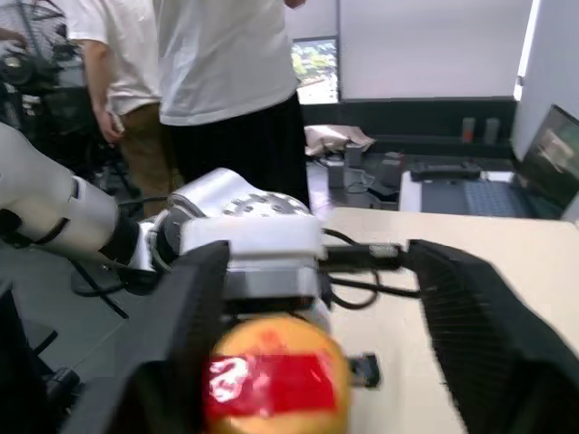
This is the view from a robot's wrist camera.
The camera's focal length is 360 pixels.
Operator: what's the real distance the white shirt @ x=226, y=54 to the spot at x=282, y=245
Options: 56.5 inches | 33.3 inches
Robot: 33.3 inches
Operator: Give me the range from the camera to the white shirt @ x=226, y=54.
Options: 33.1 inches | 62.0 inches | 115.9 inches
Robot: 33.1 inches
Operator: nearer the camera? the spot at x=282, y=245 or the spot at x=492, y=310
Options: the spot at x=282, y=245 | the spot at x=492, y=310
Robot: the spot at x=492, y=310
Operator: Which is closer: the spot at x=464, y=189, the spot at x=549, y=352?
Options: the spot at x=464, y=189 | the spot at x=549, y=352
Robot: the spot at x=549, y=352
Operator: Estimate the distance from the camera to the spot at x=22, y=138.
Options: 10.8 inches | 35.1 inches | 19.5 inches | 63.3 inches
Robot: 10.8 inches
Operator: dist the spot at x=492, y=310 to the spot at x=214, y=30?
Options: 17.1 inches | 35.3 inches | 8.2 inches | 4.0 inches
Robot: 35.3 inches
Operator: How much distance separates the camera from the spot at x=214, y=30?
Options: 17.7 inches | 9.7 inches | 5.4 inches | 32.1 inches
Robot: 32.1 inches
